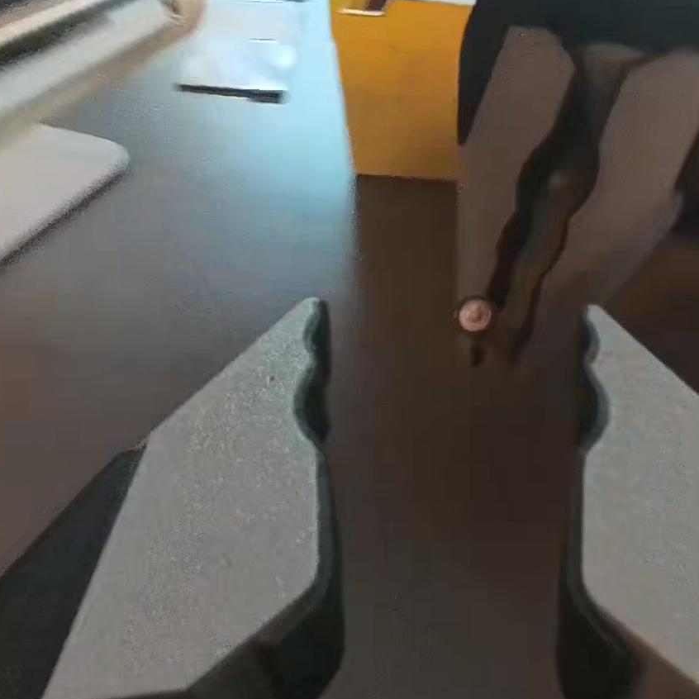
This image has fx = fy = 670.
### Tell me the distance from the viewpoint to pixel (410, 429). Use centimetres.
about 25.8 centimetres

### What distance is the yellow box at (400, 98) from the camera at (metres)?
about 0.357 metres

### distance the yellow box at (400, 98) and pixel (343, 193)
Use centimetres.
about 6.1 centimetres

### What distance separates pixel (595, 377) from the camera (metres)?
about 0.101 metres

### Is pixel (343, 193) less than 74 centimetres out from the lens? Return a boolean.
true

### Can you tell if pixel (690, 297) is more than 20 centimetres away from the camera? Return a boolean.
true

